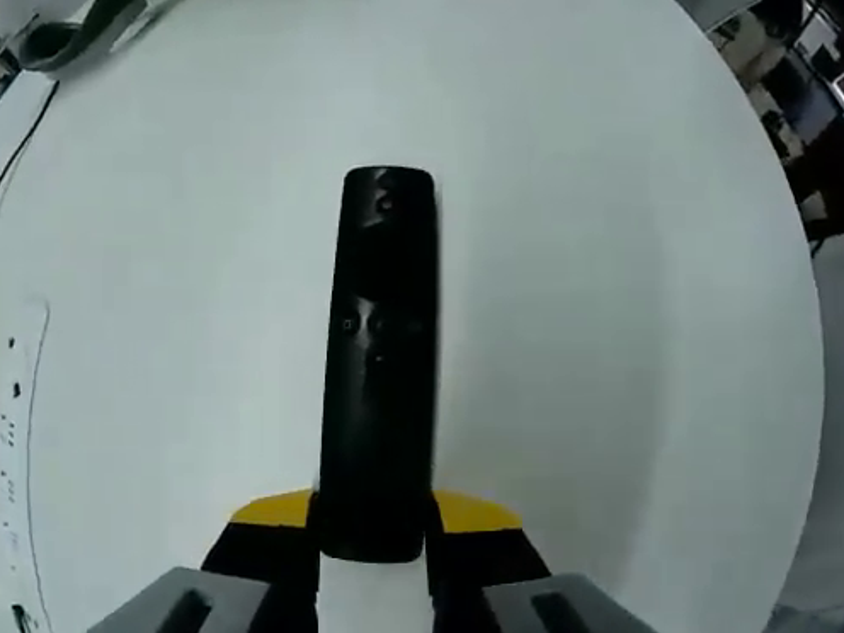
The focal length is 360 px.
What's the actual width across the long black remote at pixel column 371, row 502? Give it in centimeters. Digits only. 3.5
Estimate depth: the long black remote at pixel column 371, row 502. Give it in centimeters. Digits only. 10.0
